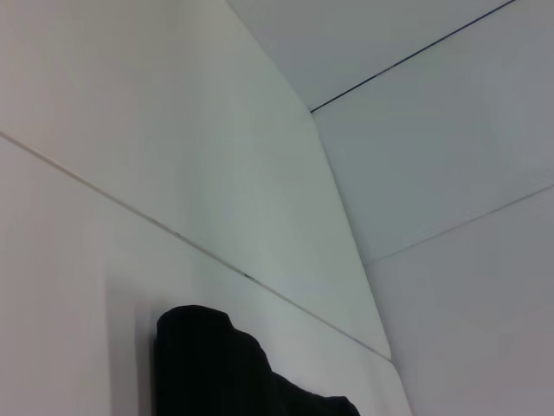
Could you estimate how far the surface at [20, 185] is from the camera?
1: 134.6 centimetres
2: 63.9 centimetres
3: 30.3 centimetres
3: 30.3 centimetres
Say how far the surface at [17, 84] is from the surface at [183, 185].
1: 10.9 centimetres
2: 17.1 centimetres
2: 17.1 centimetres
Compare the surface at [183, 185] with the surface at [409, 224]: which one is closer to the camera?
1: the surface at [183, 185]
2: the surface at [409, 224]
1: the surface at [183, 185]
Find the distance between the surface at [374, 365] and the camera.
1: 162.1 centimetres
2: 77.3 centimetres
2: 77.3 centimetres
what is distance of the surface at [17, 84] to the camera
1: 33.8 centimetres
2: 55.1 centimetres
3: 89.9 centimetres
4: 20.7 centimetres
1: 33.8 centimetres
Which of the surface at [434, 290] and the surface at [100, 283] is the camera farther from?
1: the surface at [434, 290]
2: the surface at [100, 283]
1: the surface at [434, 290]
